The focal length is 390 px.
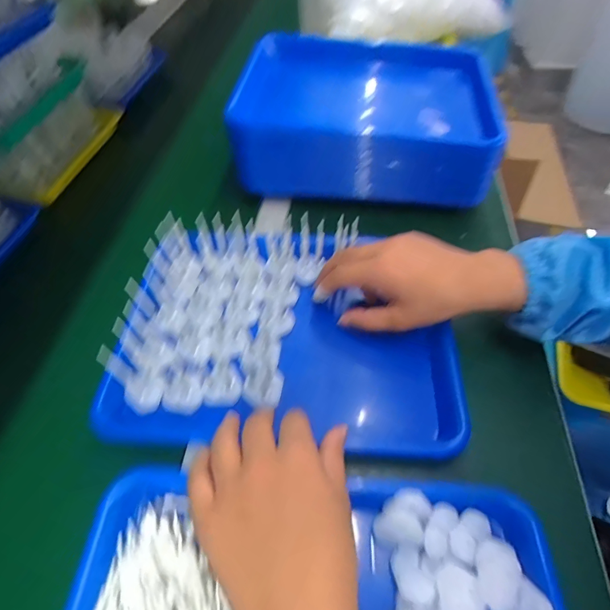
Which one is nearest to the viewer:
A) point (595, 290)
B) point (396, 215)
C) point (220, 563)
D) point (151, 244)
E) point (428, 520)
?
point (220, 563)

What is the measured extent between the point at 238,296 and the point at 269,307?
0.036m

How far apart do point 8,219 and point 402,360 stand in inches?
20.40

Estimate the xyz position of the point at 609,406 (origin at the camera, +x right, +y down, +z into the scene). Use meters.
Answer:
(0.438, 0.145, 0.560)

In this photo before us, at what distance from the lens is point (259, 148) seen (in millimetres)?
477

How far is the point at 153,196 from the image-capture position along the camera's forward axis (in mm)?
691

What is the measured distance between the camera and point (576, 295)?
32.5 cm

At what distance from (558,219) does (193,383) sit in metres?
1.578

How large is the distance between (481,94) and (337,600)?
1.884 ft

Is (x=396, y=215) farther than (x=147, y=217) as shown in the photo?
No

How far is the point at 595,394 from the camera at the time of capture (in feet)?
1.890

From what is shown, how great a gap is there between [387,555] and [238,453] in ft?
0.451

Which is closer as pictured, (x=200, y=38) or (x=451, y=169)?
(x=451, y=169)

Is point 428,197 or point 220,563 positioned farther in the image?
point 428,197

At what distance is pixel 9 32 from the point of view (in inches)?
19.32

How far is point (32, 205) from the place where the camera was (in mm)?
529

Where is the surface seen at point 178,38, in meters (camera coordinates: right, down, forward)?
(-0.499, -1.049, 1.533)

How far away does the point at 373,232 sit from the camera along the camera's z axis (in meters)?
0.546

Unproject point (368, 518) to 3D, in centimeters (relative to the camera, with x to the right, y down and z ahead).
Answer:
(4.9, 16.5, 30.0)

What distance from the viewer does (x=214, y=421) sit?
35.3cm

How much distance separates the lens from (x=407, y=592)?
0.884ft

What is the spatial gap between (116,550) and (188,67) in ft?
5.991

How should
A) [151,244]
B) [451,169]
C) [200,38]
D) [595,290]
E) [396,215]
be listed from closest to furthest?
[595,290] < [151,244] < [451,169] < [396,215] < [200,38]
